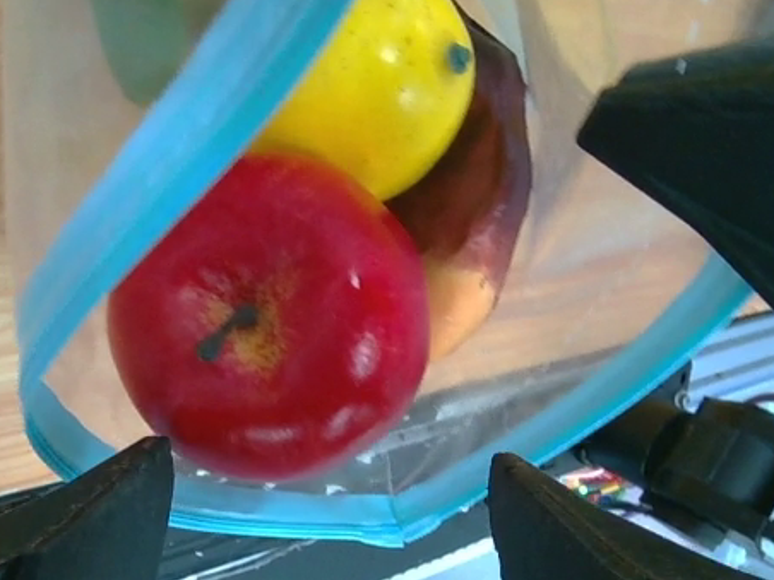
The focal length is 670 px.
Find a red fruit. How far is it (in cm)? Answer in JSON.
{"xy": [269, 331], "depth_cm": 13.9}
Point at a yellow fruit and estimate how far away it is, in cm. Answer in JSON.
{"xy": [379, 105], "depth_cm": 16.5}
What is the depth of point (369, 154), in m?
0.17
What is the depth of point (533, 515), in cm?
11.5
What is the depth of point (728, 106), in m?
0.10
